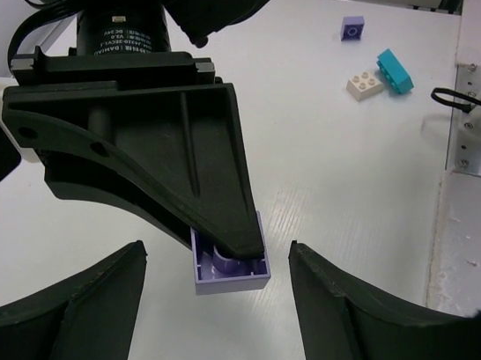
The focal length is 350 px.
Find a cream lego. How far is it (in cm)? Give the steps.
Position in the image: (363, 82)
Endpoints: (359, 74), (369, 97)
Span in pixels = sqrt((369 - 359)**2 + (97 - 74)**2) = 25 px
Physical span ~ 3.7 cm
Depth = focal length * physical span / span in pixels = 350 * 3.7 / 25 = 51.8 cm
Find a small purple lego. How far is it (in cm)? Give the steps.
Position in the image: (352, 28)
Endpoints: (352, 16), (352, 40)
Span in pixels = 40 - 16 = 24 px
Physical span ~ 3.7 cm
Depth = focal length * physical span / span in pixels = 350 * 3.7 / 24 = 54.0 cm
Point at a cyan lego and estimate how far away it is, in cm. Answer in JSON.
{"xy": [395, 71], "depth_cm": 49.9}
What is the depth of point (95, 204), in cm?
47.6
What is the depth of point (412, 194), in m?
0.44
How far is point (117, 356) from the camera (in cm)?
11.4
